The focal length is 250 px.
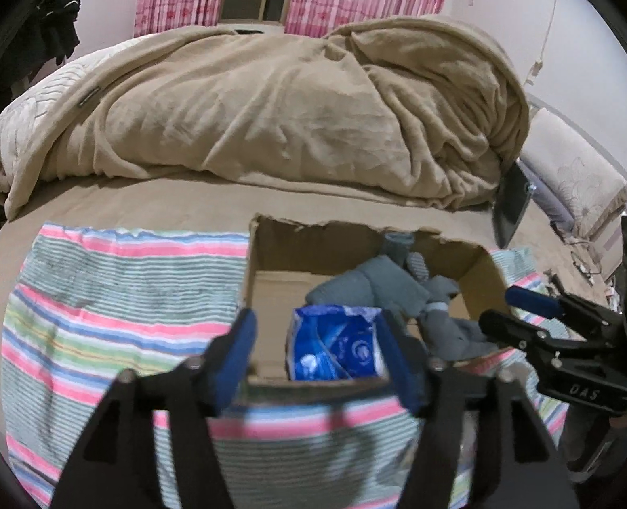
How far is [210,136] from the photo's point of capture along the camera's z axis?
0.30 metres

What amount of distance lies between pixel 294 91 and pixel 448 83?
0.29 meters

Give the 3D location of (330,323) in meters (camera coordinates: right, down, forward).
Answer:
(0.012, 0.048, 0.170)

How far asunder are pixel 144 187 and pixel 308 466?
0.41 meters

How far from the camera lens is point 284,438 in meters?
0.15

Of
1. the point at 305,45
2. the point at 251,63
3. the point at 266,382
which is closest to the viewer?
the point at 266,382

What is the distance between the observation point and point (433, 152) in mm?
389

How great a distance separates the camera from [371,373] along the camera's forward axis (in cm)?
17.0

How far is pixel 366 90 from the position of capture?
33.5cm

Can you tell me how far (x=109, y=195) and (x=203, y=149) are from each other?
0.579ft

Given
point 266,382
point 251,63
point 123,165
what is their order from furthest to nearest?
point 251,63 → point 123,165 → point 266,382

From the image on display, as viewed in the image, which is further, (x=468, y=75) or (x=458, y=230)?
(x=458, y=230)

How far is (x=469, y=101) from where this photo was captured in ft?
1.09

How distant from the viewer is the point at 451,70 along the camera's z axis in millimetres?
295

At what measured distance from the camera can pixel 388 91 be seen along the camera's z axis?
0.36 meters

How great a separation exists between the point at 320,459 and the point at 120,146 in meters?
0.45

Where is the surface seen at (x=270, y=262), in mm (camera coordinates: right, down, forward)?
(-40, 8, 225)

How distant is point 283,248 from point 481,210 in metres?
0.58

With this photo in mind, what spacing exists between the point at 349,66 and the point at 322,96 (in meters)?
0.16

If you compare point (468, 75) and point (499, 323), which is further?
point (468, 75)

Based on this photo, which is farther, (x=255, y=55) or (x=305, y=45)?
(x=305, y=45)

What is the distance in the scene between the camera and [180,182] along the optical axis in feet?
1.11

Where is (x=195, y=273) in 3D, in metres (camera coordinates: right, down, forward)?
(-0.111, 0.018, 0.215)
